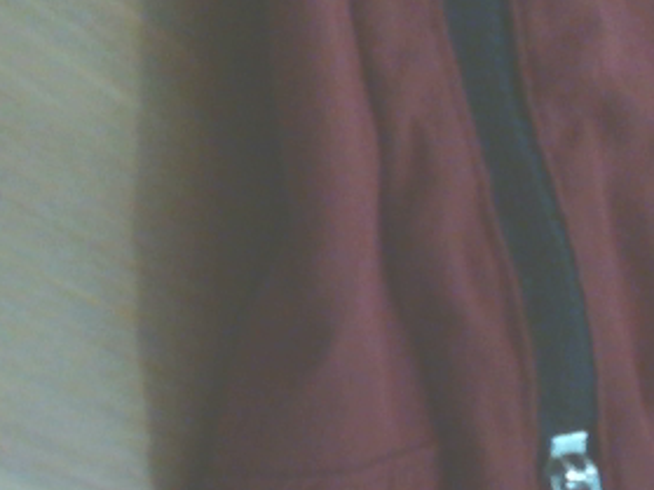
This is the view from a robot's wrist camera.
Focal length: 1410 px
1. Depth reading at the spot at (66, 57)?
From where the picture was taken, the spot at (66, 57) is about 0.153 meters away.
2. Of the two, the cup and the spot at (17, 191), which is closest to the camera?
I don't see any cup in this image.
3. Point to the dark zippered pocket slit.
(523, 205)
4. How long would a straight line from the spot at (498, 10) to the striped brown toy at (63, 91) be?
I can't find the striped brown toy in this picture.
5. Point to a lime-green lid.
I'd need a view that shows the lime-green lid, and this one doesn't.
